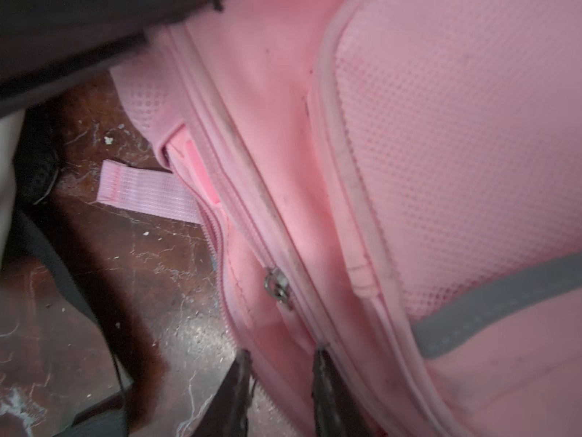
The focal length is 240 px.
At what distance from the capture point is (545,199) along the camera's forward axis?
0.082 m

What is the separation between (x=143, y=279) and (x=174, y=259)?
2.5 cm

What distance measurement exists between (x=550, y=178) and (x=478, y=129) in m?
0.027

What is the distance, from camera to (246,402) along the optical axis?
3.20 inches

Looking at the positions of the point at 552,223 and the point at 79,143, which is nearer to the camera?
the point at 552,223

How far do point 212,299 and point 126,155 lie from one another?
4.15 inches

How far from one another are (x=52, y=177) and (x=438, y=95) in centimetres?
22.3

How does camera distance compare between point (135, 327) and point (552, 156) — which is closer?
point (552, 156)

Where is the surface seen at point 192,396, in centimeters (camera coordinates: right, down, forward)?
(-6.0, 10.0, 14.5)

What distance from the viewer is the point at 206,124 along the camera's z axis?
0.072 metres

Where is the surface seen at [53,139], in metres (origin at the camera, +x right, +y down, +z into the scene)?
(-0.168, -0.052, 0.166)

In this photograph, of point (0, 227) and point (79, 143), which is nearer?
point (0, 227)

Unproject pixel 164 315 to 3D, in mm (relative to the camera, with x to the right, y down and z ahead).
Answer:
(-79, 56, 150)

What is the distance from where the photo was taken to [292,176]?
8.0 cm

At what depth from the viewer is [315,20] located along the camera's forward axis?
86 millimetres

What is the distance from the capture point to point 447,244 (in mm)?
80

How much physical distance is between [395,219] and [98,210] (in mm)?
182

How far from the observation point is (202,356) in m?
0.145

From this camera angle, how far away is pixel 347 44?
0.261ft

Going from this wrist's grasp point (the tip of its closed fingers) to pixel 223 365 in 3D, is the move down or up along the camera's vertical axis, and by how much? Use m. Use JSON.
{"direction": "down", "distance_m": 0.029}

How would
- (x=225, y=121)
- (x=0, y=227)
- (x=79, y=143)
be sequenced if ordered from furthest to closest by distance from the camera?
(x=79, y=143)
(x=0, y=227)
(x=225, y=121)

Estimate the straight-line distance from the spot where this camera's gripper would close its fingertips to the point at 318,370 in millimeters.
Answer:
18

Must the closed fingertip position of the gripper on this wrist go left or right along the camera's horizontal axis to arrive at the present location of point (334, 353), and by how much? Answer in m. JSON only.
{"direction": "right", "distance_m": 0.018}

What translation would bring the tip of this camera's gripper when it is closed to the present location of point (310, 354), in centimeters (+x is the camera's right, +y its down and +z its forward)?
(1.1, -0.1, 0.2)

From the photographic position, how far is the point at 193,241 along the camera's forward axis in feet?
0.487

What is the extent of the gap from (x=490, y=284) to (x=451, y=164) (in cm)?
3.7

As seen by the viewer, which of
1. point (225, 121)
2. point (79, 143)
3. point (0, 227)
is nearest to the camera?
point (225, 121)
